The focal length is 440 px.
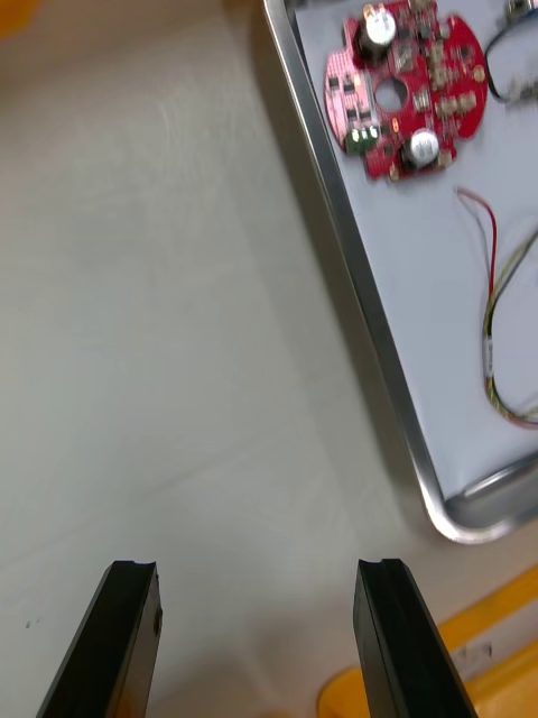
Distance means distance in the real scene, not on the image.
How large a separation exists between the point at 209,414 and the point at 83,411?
6.7cm

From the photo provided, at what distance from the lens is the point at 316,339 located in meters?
0.259

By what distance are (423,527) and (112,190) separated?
0.277 m

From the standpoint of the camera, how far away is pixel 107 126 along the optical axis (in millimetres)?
223

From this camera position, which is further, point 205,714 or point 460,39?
point 205,714

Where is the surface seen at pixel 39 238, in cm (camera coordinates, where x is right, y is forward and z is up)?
(-11.0, 22.1, 6.0)

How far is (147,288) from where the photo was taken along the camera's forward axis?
23.6cm

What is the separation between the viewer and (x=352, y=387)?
0.267 m

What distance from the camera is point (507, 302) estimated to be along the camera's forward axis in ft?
0.920

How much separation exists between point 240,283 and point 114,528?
0.505 ft

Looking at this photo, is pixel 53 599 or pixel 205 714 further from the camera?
pixel 205 714

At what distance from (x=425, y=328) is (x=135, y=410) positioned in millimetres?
178

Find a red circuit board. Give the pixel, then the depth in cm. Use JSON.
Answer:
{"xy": [407, 91], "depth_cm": 24.1}

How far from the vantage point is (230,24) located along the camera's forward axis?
0.751 ft

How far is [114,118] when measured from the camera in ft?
0.732

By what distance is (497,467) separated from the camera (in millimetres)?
295

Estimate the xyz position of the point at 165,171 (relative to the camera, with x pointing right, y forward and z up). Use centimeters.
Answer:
(-4.9, 23.1, 9.8)

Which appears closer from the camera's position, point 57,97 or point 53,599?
point 57,97
